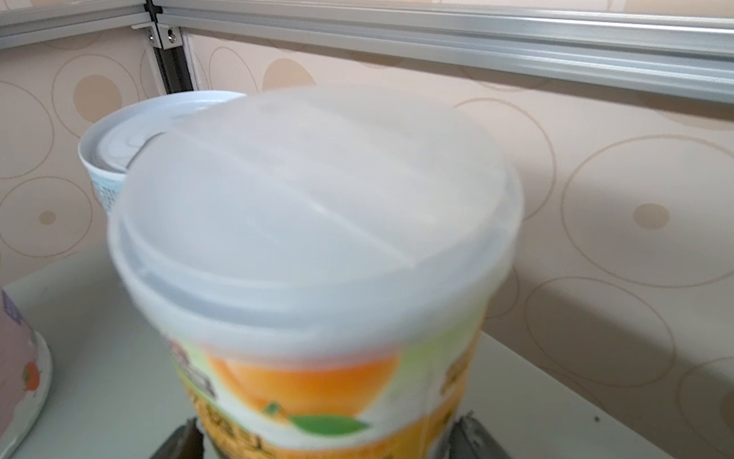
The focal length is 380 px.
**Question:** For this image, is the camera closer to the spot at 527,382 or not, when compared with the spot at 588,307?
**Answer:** Yes.

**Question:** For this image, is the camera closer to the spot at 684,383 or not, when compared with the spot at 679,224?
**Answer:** No.

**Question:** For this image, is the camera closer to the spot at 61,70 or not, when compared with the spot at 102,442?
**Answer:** No.

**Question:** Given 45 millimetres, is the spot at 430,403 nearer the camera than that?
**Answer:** No.

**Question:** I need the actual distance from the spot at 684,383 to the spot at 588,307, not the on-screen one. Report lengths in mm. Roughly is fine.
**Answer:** Roughly 76 millimetres.

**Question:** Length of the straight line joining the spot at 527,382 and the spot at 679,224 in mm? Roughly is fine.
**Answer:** Roughly 194 millimetres.

